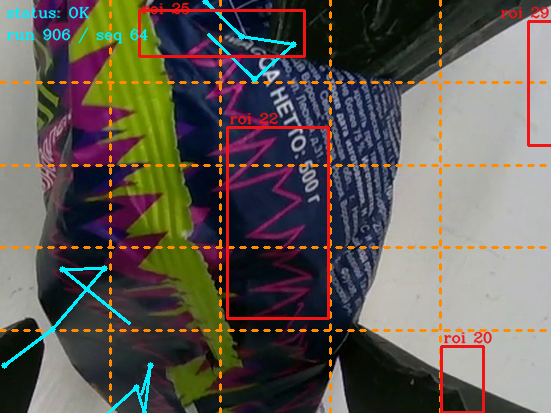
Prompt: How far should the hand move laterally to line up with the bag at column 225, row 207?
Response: Right: 0.9 centimetres.

